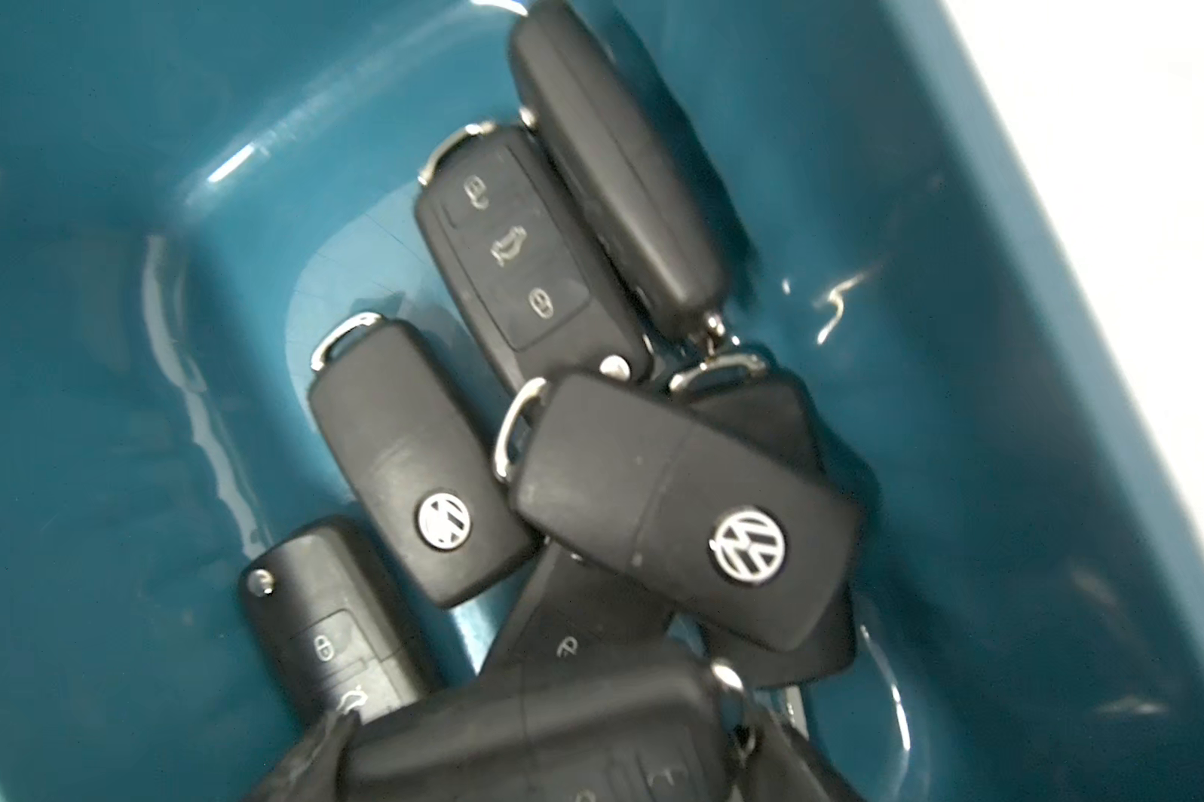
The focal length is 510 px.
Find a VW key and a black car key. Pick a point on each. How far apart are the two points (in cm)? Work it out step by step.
VW key: at (667, 500), depth ~ 9.3 cm
Black car key: at (391, 416), depth ~ 11.3 cm
Difference across the image ~ 5.9 cm
Depth difference = 11.3 - 9.3 = 2.0 cm
Total distance = sqrt(difference across the image**2 + depth difference**2) = sqrt(5.9**2 + 2.0**2) = 6.2 cm
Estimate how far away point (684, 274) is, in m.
0.093
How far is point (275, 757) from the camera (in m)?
0.119
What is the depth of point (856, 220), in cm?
7.5
